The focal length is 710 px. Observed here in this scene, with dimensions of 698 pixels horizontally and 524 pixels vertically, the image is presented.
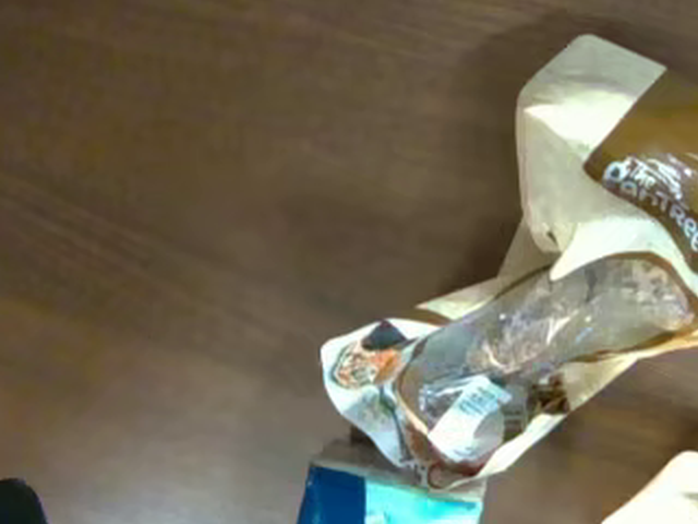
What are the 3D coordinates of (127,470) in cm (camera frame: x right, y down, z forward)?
(-11.3, 10.8, 37.8)

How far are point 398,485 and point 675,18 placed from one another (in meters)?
0.244

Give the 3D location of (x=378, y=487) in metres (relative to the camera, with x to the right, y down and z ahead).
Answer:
(0.012, 0.092, 0.287)

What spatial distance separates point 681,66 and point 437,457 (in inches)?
8.22

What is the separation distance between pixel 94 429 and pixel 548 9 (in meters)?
0.311

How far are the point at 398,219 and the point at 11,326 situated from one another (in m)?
0.216

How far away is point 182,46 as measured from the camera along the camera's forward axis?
0.378m

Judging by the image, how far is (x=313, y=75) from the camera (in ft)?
1.178

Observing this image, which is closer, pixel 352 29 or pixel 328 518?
pixel 328 518

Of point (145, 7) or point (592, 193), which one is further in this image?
point (145, 7)

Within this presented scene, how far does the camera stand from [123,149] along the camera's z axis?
38.5 centimetres

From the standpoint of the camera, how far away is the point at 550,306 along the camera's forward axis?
0.276 metres

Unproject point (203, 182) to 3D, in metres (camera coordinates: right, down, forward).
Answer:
(-0.073, -0.041, 0.372)

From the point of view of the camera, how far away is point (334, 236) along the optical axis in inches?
13.91

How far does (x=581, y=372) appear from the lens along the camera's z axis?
0.306 meters

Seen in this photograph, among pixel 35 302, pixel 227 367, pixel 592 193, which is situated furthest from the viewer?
pixel 35 302

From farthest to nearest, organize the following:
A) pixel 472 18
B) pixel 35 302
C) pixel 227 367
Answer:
pixel 35 302 > pixel 227 367 > pixel 472 18

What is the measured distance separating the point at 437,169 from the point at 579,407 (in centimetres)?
13.1

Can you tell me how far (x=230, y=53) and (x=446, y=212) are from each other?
0.455ft

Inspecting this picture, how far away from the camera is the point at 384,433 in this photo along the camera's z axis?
299mm

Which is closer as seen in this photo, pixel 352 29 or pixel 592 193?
pixel 592 193

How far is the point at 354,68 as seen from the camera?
0.354m

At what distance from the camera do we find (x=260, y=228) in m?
0.364
